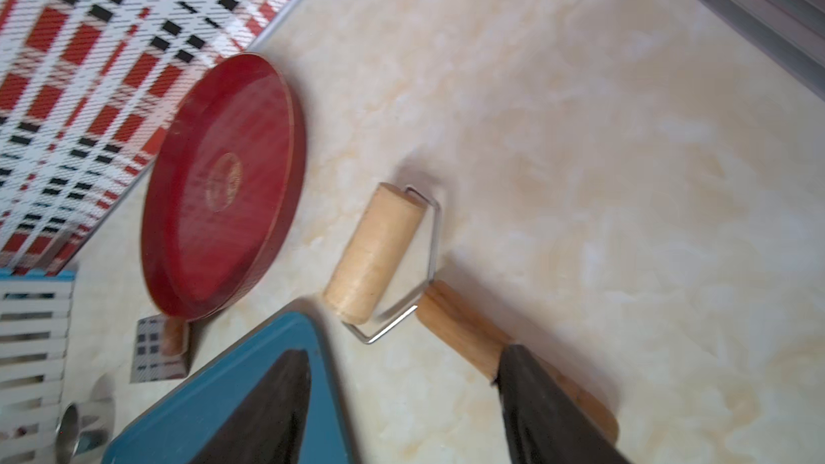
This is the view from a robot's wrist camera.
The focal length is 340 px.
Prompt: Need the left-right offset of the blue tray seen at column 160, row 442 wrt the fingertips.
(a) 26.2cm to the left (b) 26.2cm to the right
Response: (a) 26.2cm to the left

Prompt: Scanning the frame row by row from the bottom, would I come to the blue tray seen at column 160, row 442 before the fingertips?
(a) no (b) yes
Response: (b) yes

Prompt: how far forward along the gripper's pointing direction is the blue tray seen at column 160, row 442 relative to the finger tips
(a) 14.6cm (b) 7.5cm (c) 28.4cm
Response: (a) 14.6cm

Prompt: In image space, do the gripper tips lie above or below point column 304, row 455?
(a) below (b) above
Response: (b) above

